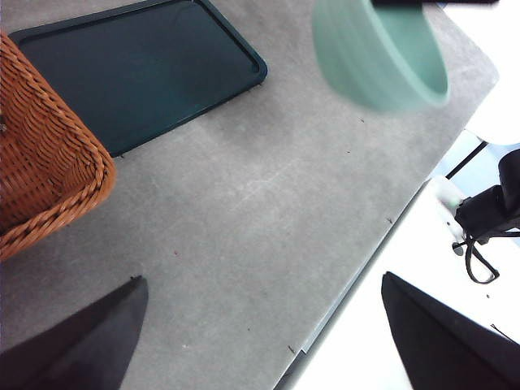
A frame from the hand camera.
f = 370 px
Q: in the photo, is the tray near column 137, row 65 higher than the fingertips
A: yes
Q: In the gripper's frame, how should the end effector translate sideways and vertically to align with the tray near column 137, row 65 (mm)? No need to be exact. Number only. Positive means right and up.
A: (-146, 62)
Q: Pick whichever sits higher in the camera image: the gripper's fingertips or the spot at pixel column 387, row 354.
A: the gripper's fingertips
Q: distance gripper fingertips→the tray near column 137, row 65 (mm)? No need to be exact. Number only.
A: 374
